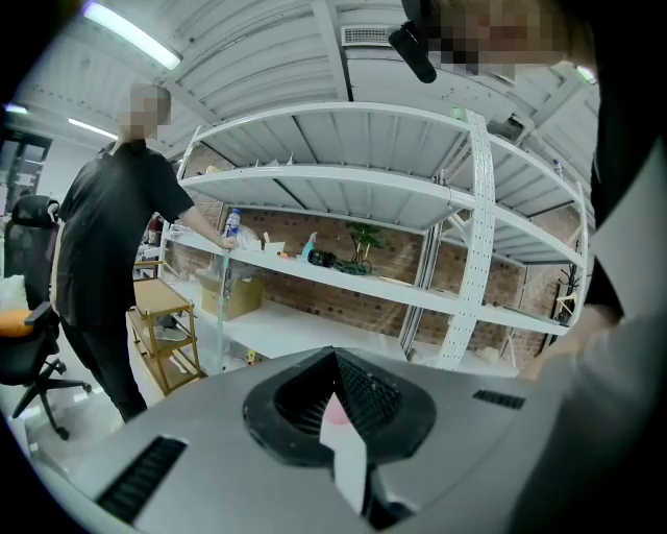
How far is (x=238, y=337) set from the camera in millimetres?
703

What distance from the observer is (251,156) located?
1.204 m

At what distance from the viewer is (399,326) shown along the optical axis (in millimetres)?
1155

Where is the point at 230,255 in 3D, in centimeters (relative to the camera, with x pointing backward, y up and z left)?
(-70.8, 6.7, 50.0)

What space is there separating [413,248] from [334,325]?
0.838 meters

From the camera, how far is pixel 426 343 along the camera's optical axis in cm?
109.3

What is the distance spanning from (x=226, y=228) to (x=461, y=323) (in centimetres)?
118.3

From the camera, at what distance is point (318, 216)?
4.219 ft

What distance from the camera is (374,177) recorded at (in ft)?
1.805

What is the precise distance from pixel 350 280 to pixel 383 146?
0.904 metres

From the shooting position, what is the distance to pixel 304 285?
4.350 feet

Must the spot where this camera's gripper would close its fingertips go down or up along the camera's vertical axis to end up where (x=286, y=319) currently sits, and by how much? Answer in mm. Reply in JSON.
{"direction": "down", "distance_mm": 307}

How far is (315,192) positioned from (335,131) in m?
0.420

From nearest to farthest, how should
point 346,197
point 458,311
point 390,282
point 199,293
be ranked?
point 458,311 → point 390,282 → point 346,197 → point 199,293

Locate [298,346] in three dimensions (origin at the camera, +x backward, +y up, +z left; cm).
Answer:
(-77.0, -41.1, 17.1)

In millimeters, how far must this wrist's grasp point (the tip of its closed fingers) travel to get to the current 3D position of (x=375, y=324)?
1212

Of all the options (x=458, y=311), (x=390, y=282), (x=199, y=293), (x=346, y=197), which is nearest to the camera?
(x=458, y=311)

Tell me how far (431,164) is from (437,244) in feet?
1.849

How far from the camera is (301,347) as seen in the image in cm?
76.5

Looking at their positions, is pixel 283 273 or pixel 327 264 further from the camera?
pixel 283 273

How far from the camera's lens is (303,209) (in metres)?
1.206

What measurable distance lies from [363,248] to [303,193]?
59.3cm

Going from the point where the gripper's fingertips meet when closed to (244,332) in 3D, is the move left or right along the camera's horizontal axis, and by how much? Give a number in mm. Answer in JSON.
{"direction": "left", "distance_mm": 480}

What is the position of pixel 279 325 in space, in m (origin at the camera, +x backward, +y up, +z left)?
(-0.945, -0.366, 0.327)

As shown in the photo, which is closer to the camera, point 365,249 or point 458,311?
point 458,311

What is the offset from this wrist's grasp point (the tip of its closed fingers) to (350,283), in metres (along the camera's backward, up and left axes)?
(-0.469, -0.001, -0.064)

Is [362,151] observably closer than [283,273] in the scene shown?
Yes
